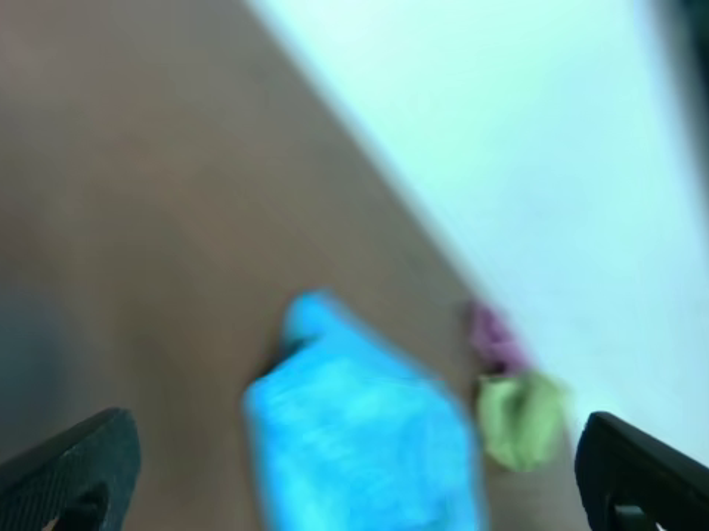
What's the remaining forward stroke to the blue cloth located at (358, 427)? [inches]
Roughly 8.5in.

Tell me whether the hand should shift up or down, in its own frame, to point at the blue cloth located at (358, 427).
Down.

